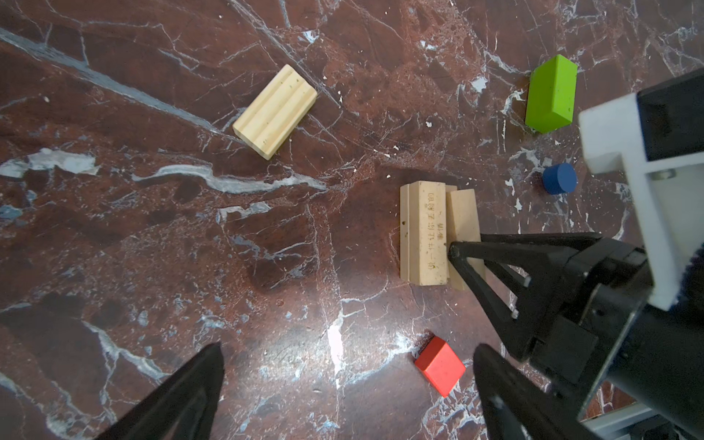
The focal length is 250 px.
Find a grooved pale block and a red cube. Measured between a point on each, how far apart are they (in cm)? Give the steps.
Grooved pale block: at (282, 104), depth ≈ 17.9 cm
Red cube: at (438, 362), depth ≈ 20.3 cm
Offset in the image plane ≈ 22.4 cm
Depth offset = 20.3 - 17.9 = 2.4 cm
Distance = √(offset in the image plane² + depth offset²) = √(22.4² + 2.4²) = 22.5 cm
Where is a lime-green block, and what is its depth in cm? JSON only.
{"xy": [553, 78], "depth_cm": 25.0}
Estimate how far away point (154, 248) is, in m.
0.16
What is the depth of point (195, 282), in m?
0.17
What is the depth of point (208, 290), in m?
0.17
